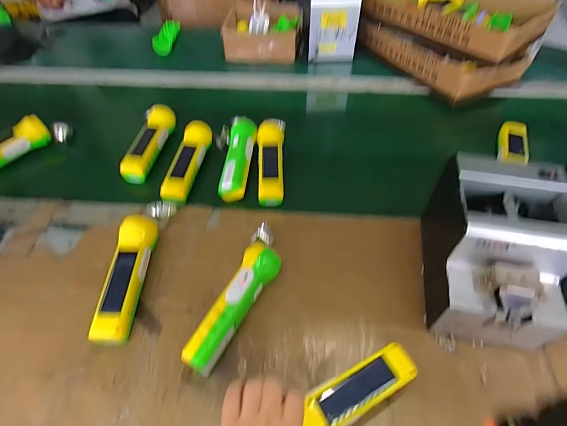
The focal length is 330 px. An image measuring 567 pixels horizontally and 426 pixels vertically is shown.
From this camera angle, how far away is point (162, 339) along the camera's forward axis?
419 millimetres

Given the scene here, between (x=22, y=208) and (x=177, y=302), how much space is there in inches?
13.19

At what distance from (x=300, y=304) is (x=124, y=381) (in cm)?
23.0

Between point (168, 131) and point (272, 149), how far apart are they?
22.8 centimetres

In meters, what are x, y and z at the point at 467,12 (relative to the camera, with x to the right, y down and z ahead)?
(0.445, -0.485, 0.796)

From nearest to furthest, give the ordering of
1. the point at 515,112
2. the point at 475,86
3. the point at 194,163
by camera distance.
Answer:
the point at 194,163 → the point at 475,86 → the point at 515,112

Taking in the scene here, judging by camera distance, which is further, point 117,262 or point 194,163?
point 194,163

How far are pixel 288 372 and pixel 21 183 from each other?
2.109 ft

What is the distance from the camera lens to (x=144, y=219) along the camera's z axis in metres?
0.474

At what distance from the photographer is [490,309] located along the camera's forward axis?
354mm

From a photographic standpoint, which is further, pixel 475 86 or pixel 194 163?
pixel 475 86

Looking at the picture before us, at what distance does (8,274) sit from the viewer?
1.585ft

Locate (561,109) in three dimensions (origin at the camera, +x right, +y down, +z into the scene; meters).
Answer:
(0.714, -0.266, 0.844)

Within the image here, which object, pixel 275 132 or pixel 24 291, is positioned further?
pixel 275 132

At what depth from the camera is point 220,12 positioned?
134.6cm

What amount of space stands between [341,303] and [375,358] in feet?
0.294

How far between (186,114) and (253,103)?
204mm

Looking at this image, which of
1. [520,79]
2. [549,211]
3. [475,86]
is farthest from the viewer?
[520,79]

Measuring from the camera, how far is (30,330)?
42.3cm

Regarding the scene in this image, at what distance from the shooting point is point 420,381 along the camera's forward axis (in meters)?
0.382

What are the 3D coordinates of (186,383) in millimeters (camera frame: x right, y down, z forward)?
(-114, 200, 386)

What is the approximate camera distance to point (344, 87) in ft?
2.682

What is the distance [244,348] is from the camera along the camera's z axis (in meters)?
0.408
